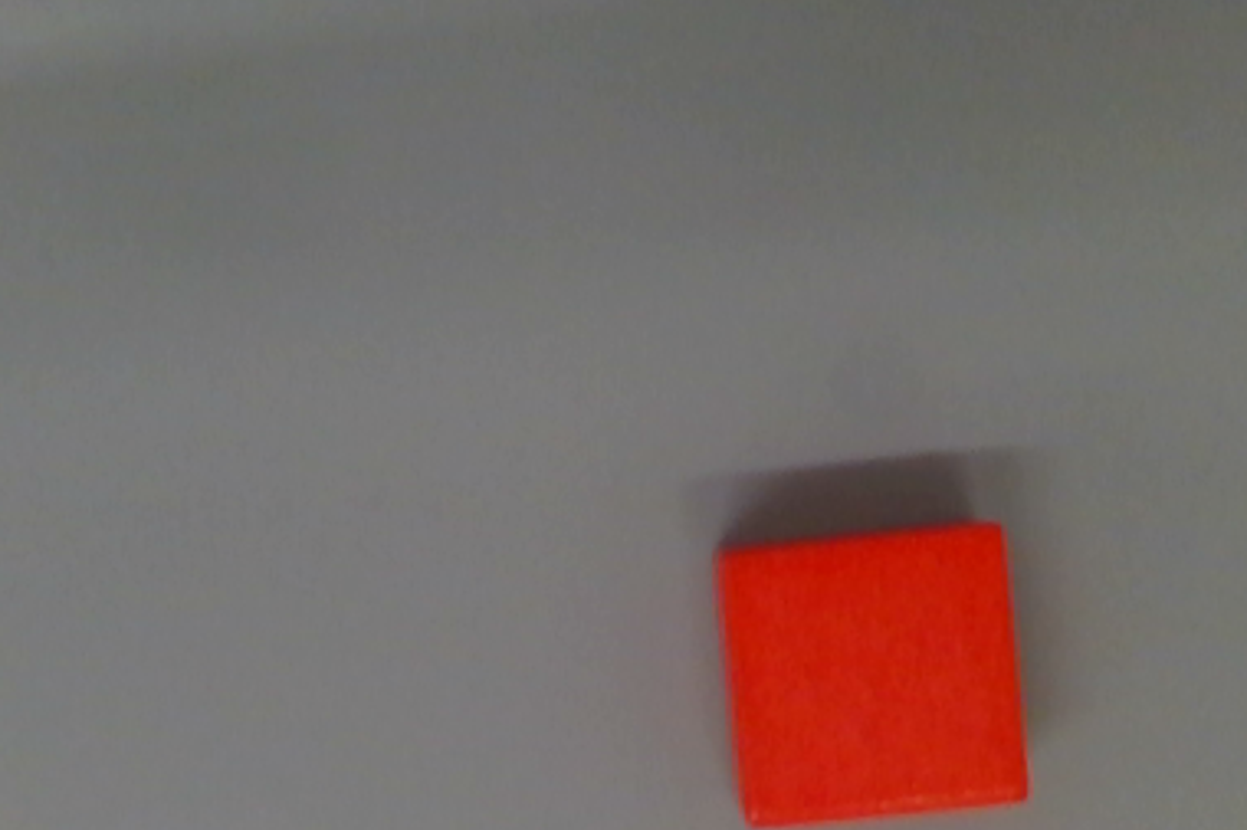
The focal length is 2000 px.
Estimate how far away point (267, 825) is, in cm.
33.8
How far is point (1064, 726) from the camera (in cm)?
33.6
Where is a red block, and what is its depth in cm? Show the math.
Pixel: (867, 644)
Edges: (728, 689), (1015, 660)
Span in pixels = sqrt((1015 - 728)^2 + (689 - 660)^2) = 288 px
Actual span: about 4.6 cm
Distance = focal length * actual span / span in pixels = 2000 * 4.6 / 288 = 31.9 cm
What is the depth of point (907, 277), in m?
0.337
